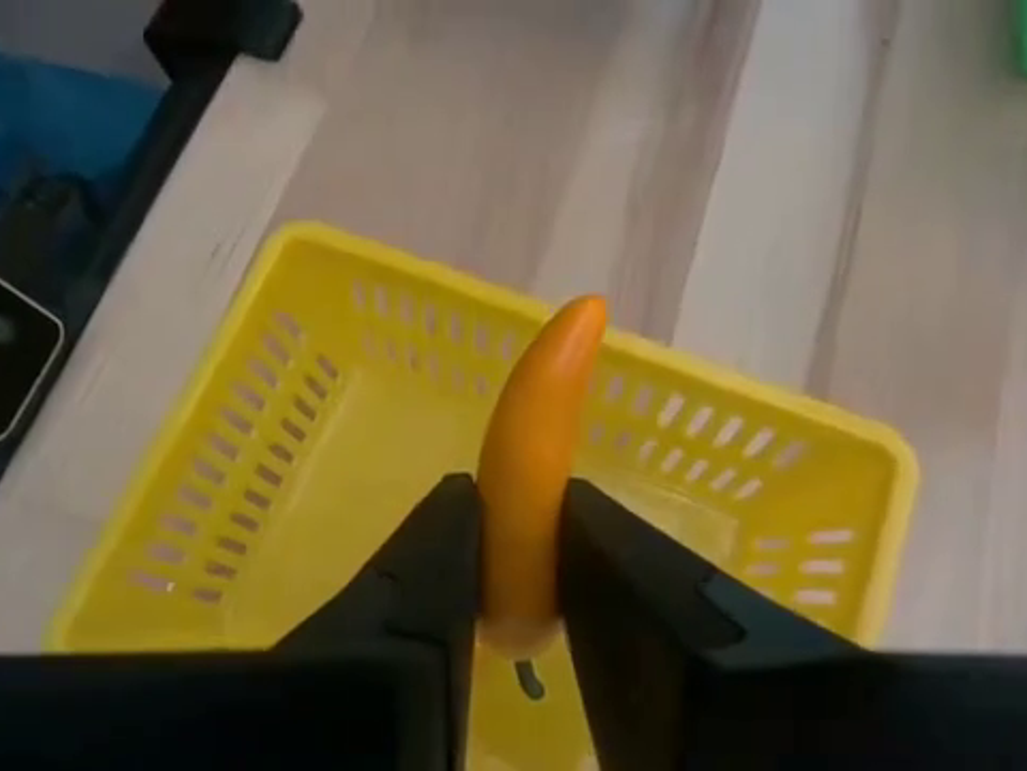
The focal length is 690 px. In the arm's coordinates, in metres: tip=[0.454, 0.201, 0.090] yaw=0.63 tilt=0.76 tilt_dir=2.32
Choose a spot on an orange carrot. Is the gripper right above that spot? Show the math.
Orange carrot: at (533, 450)
Going straight down, the gripper lands at: (520, 507)
Error right in the image ≈ 0.003 m
Error up in the image ≈ 0.004 m
Image right, in the arm's axes = (cos(yaw), sin(yaw)) = (cos(0.63), sin(0.63)) = (0.808, 0.589)
Image up, in the arm's axes = (-sin(yaw), cos(yaw)) = (-0.589, 0.808)
Move = error right × image right + error up × image up = 0.003 × (0.808, 0.589) + 0.004 × (-0.589, 0.808) = (0.000, 0.005) m
Goal = tip + move = (0.454, 0.201) + (0.000, 0.005) = (0.454, 0.206) m
Distance to move = √(0.000² + 0.005²) = 0.005 m
Lined up (within 0.02 m)? 0.005 < 0.02, so yes
